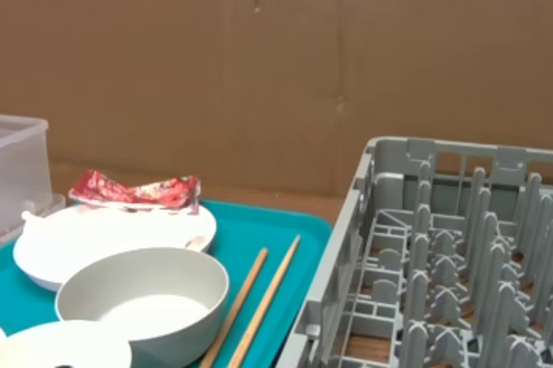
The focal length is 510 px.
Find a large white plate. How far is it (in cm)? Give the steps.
Position in the image: (87, 233)
Endpoints: (16, 260), (207, 211)
Apparent size = sqrt((207 - 16)^2 + (260 - 211)^2) = 197 px
True size ≈ 18.1 cm
Distance = focal length * true size / apparent size = 510 * 18.1 / 197 = 46.9 cm
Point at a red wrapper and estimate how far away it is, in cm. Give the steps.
Position in the image: (174, 194)
Endpoints: (76, 184), (198, 195)
Apparent size = sqrt((198 - 76)^2 + (195 - 184)^2) = 122 px
True size ≈ 12.9 cm
Distance = focal length * true size / apparent size = 510 * 12.9 / 122 = 53.9 cm
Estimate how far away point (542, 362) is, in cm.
36.4
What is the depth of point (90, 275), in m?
0.38
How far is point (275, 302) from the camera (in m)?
0.43
